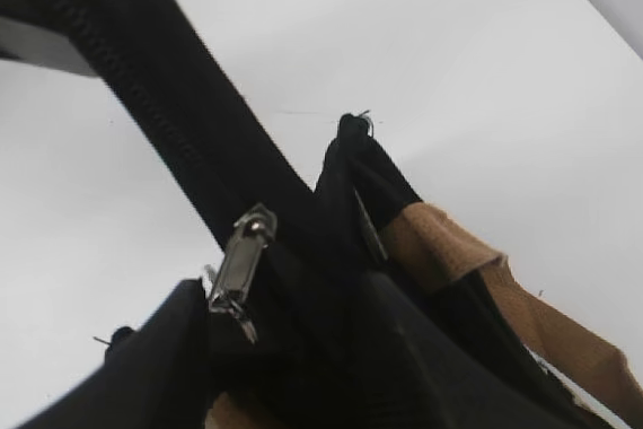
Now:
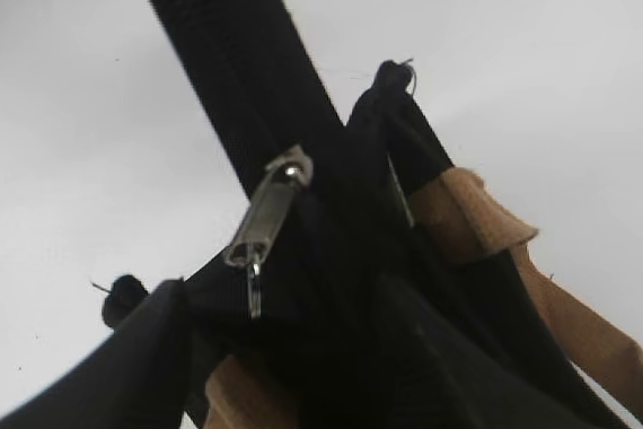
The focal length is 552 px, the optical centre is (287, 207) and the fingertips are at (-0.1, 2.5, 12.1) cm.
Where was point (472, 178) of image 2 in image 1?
[431, 212]
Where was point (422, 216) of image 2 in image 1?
[393, 249]
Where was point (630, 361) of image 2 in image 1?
[615, 369]
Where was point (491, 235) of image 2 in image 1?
[452, 263]
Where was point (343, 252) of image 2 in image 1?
[317, 288]
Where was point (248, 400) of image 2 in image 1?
out of view
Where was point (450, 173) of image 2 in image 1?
[410, 208]
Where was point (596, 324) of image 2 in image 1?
[581, 336]
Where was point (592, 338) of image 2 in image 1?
[580, 349]
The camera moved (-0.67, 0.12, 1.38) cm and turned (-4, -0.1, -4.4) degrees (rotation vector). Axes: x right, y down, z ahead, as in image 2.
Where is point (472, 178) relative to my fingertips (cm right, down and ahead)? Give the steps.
Match in image 1: (431, 212)
Lens distortion: small
Without the rotation = (431, 212) rotated by (4, 0.1, 4.4) degrees = (433, 185)
Parallax in x = 433 − 472 = -39 px
Pixels from centre = 433 − 287 = 146 px
Depth = (focal length × move right − pixels from centre × move ahead) / parallax = (552 × (-0.67) − 146 × 1.38) / (-39) = (-369.84 − 201.48) / (-39) = -571.32 / (-39) = 14.6 cm
Right of the camera = (x − centre x) × depth / focal length = (472 − 287) × 14.6 / 552 = 4.9 cm
Down from the camera = (y − centre y) × depth / focal length = (178 − 207) × 14.6 / 552 = -0.8 cm
Offset = (right, down, depth) − fingertips = (4.9, -0.8, 14.6) − (-0.1, 2.5, 12.1) = (5.0, -3.3, 2.5) cm
Between the fingers? no
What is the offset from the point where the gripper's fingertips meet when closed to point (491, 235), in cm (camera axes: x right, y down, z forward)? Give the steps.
Match in image 1: (452, 263)
Lens distortion: small
Without the rotation = (452, 263) rotated by (4, 0.1, 4.4) degrees = (449, 237)
Parallax in x = 449 − 491 = -42 px
Pixels from centre = 449 − 287 = 162 px
Depth = (focal length × move right − pixels from centre × move ahead) / parallax = (552 × (-0.67) − 162 × 1.38) / (-42) = (-369.84 − 223.56) / (-42) = -593.4 / (-42) = 14.1 cm
Right of the camera = (x − centre x) × depth / focal length = (491 − 287) × 14.1 / 552 = 5.2 cm
Down from the camera = (y − centre y) × depth / focal length = (235 − 207) × 14.1 / 552 = 0.7 cm
Offset = (right, down, depth) − fingertips = (5.2, 0.7, 14.1) − (-0.1, 2.5, 12.1) = (5.3, -1.8, 2.0) cm
Between the fingers? no
